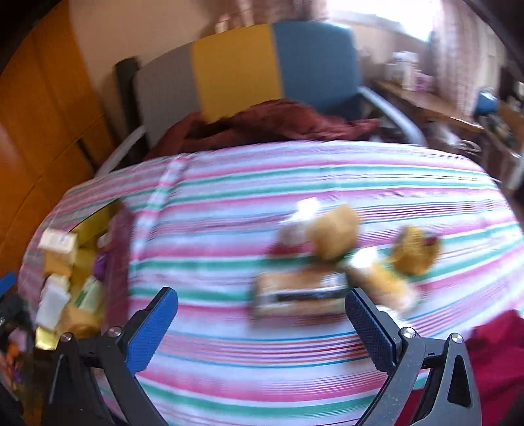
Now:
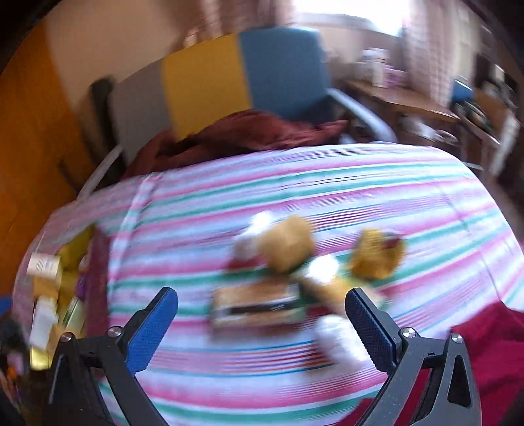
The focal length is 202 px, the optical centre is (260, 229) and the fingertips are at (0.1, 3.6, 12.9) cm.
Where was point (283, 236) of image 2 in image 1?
[333, 224]
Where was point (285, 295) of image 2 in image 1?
[333, 283]
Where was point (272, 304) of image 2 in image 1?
[320, 292]
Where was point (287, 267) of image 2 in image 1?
[335, 255]
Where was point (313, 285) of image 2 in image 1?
[359, 275]
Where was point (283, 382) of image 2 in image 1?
[324, 374]
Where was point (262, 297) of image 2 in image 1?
[308, 285]
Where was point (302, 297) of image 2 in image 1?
[350, 287]
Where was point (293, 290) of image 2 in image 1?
[341, 279]
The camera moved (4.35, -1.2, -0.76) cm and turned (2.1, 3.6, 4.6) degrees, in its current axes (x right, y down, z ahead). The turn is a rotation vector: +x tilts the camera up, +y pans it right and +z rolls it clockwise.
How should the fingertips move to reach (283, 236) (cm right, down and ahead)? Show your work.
Same point in image 1: (333, 224)
Lens distortion: too large to triangulate
Estimated depth ≈ 21.7 cm
Right of the camera = (x - centre x) · depth / focal length = (283 - 260) · 21.7 / 202 = 2.5 cm
Down from the camera = (y - centre y) · depth / focal length = (236 - 229) · 21.7 / 202 = 0.8 cm
From the fingertips = (right, down, depth) - fingertips = (2.5, 0.8, 21.7) - (0.1, 3.6, 12.9) = (2.4, -2.8, 8.8) cm
Between the fingers? no
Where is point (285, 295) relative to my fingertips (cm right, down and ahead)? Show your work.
Same point in image 1: (333, 283)
Lens distortion: too large to triangulate
Estimated depth ≈ 21.5 cm
Right of the camera ≈ 2.7 cm
Down from the camera ≈ 7.3 cm
From the fingertips = (right, down, depth) - fingertips = (2.7, 7.3, 21.5) - (0.1, 3.6, 12.9) = (2.6, 3.7, 8.6) cm
Between the fingers? no
